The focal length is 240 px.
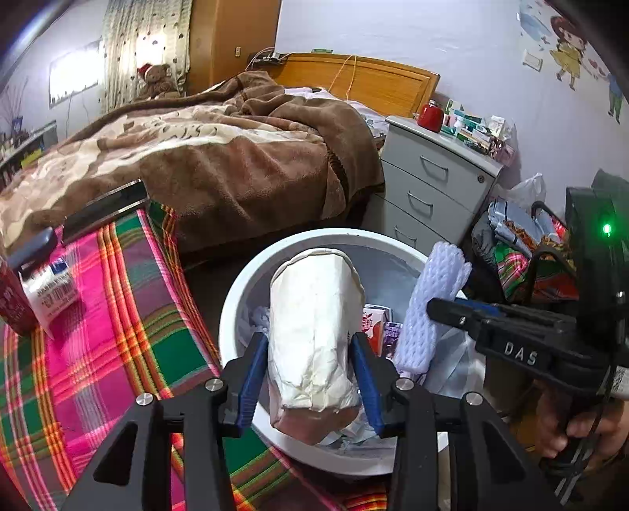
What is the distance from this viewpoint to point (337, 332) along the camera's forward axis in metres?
0.100

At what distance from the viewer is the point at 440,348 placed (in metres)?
0.226

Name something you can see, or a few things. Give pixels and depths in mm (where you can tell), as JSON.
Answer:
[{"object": "grey drawer cabinet", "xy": [429, 185], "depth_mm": 660}, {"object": "small white labelled packet", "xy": [51, 291]}, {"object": "crumpled white paper bag", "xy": [315, 326], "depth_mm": 102}, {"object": "brown blanket", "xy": [236, 157], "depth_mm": 530}, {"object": "dark red carton", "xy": [12, 307]}]

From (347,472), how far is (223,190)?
550 mm

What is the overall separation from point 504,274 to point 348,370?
0.464m

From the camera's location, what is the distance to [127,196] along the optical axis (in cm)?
26.7

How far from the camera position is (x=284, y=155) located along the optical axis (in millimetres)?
598

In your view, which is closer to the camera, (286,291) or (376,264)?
(286,291)

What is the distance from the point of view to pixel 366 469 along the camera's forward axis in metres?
0.113

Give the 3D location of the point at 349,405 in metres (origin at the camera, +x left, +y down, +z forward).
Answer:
(-0.015, 0.051, 0.086)

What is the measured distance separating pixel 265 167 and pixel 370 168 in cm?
35.3

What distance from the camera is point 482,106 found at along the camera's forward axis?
2.095 ft

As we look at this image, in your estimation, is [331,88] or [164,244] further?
[331,88]

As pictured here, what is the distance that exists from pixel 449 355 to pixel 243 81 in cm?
160.7

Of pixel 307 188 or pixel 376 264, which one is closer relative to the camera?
pixel 376 264

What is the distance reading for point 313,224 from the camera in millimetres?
731

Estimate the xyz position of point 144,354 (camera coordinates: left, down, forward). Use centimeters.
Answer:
(13.0, 6.0, 14.8)

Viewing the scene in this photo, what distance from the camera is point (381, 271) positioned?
281 mm
